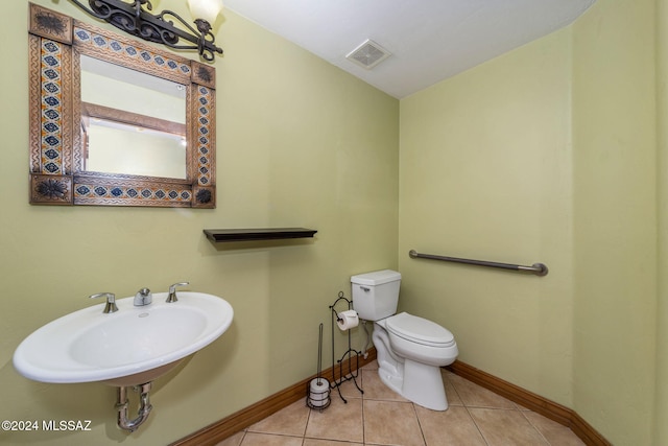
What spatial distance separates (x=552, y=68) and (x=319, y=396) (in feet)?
8.03

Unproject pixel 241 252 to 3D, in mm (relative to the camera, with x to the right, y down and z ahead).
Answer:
(-513, 162, 1321)

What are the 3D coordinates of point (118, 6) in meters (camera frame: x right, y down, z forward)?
(-0.88, -0.88, 0.97)

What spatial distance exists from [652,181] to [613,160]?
193 millimetres

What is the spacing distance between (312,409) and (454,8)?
7.97 ft

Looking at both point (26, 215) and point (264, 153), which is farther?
point (264, 153)

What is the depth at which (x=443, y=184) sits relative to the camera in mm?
1917

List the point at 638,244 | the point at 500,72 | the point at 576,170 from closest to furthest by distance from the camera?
the point at 638,244
the point at 576,170
the point at 500,72

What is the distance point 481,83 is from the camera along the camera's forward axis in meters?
1.72

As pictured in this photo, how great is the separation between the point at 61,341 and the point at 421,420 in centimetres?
172

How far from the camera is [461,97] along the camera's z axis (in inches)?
71.7

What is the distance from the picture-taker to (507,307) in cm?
160

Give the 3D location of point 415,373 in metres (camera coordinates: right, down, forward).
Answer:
(0.54, 0.98, 1.56)

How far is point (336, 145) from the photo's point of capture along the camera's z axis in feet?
5.70

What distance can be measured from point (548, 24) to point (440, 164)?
95 cm

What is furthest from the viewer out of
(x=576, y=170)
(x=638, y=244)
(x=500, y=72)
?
(x=500, y=72)

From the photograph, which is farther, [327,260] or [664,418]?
[327,260]

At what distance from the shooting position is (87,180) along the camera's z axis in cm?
94

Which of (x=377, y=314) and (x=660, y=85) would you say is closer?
(x=660, y=85)

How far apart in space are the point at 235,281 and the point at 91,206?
68 cm

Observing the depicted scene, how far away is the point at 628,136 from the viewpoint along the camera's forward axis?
1099 mm

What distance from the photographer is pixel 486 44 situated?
5.00 ft

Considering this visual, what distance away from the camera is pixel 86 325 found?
83cm
